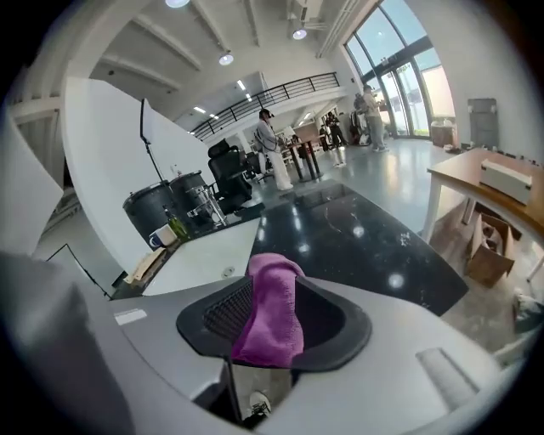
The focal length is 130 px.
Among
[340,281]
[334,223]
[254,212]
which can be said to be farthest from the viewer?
[254,212]

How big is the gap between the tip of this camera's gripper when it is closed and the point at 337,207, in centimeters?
24.7

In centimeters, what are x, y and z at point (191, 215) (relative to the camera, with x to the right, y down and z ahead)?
(-28.6, 0.0, 40.5)

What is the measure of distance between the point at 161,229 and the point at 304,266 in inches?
28.69

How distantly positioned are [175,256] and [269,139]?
2165 millimetres

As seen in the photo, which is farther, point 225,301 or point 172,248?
point 172,248

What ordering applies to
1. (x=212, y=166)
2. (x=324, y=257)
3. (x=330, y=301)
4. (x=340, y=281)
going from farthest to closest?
(x=212, y=166) > (x=324, y=257) > (x=340, y=281) > (x=330, y=301)

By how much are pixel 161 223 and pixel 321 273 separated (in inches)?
61.85

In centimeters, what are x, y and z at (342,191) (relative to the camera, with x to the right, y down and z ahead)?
(20.0, -6.9, 33.9)

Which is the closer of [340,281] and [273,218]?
[340,281]

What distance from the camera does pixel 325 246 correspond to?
0.656 feet

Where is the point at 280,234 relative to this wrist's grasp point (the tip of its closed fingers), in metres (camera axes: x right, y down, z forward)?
(0.024, -0.010, 0.174)

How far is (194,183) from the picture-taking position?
1.86 m

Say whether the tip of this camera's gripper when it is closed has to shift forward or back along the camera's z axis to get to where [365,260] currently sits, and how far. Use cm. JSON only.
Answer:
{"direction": "forward", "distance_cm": 4.0}

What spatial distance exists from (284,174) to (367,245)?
2323 millimetres

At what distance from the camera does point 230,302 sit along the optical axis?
73 millimetres

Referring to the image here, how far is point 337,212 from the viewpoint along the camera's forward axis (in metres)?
0.26

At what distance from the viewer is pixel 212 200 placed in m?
0.49

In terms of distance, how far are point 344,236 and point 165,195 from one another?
1683 millimetres

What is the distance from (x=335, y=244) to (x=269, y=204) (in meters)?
0.33

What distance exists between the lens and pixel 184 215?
1.38 metres

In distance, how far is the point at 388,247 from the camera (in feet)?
0.47

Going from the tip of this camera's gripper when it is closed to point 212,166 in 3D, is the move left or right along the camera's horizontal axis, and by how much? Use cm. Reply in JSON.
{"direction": "left", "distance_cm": 81.2}

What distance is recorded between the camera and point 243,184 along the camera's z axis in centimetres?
133.9

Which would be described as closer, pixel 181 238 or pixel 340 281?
pixel 340 281

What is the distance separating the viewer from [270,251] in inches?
9.73

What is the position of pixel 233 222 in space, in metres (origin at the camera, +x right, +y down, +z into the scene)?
(-0.162, 0.027, 0.503)
